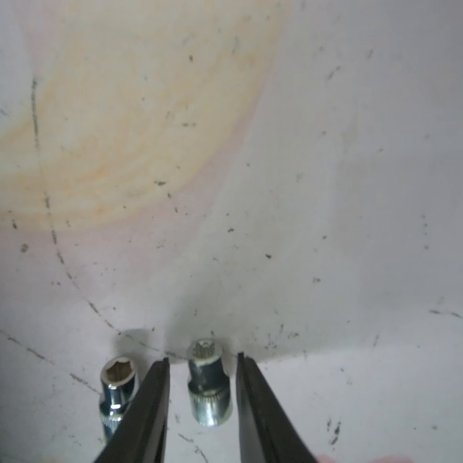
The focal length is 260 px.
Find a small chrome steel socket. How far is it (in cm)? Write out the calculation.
Pixel: (210, 394)
Opposite edges: (188, 385), (229, 380)
Size in the image = √((229 - 188)² + (385 - 380)²) = 41 px
Physical size ≈ 1.5 cm
Distance = focal length · physical size / size in the image = 260 · 1.5 / 41 = 9.5 cm
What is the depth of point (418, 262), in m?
0.089
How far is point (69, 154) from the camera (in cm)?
8.1
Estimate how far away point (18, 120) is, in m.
0.078
